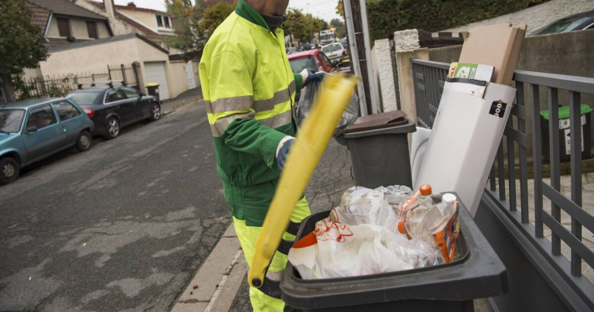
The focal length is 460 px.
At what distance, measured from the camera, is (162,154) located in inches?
390

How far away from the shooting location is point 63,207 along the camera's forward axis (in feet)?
22.5

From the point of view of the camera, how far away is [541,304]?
6.70 feet

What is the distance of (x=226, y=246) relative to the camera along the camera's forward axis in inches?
184

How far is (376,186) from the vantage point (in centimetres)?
368

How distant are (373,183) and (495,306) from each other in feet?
4.24

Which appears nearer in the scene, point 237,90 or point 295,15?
point 237,90

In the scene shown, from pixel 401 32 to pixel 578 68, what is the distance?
2.24 meters

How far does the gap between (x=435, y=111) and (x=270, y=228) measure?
300 centimetres

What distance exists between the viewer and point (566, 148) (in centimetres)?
441

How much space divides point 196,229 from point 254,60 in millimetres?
3562

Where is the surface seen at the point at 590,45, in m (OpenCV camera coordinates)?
(3.26, -1.23, 5.11)

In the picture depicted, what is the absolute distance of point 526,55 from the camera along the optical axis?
5297 mm

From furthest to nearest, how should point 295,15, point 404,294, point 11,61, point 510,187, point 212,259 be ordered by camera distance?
point 295,15 → point 11,61 → point 212,259 → point 510,187 → point 404,294

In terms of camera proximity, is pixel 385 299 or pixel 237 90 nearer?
pixel 385 299

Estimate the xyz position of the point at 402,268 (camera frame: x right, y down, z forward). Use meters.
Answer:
(0.33, 0.35, 1.46)

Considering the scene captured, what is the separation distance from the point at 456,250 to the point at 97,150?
11.6m

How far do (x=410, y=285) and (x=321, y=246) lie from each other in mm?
360

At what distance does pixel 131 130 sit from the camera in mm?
14797

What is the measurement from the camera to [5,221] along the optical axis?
21.5 feet

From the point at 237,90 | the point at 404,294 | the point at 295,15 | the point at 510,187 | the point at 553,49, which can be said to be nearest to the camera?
the point at 404,294

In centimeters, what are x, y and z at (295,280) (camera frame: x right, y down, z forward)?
(0, 40, 149)

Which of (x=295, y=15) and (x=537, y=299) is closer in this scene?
(x=537, y=299)
